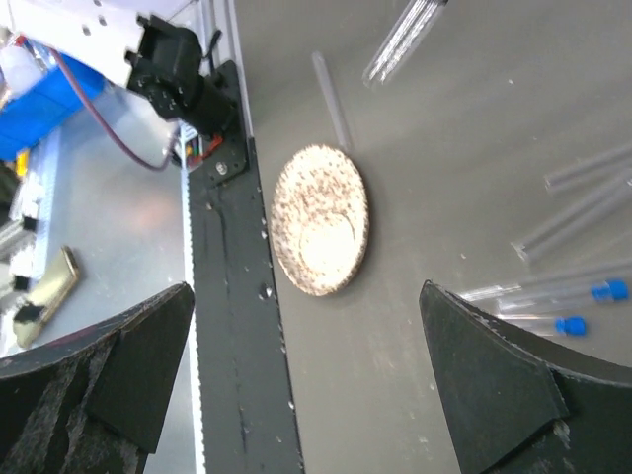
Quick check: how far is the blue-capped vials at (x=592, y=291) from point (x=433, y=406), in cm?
They're about 14.6 cm apart.

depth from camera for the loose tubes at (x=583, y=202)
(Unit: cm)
29.6 cm or so.

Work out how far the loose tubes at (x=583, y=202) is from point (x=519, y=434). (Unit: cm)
It comes to 28.0 cm.

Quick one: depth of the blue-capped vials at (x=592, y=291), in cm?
Close to 27.4 cm.

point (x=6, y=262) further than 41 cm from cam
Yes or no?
yes

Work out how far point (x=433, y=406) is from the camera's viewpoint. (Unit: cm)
Around 30.9 cm.

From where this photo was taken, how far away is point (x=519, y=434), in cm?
Close to 7.9 cm.

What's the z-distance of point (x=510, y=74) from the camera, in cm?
35.4 cm or so.

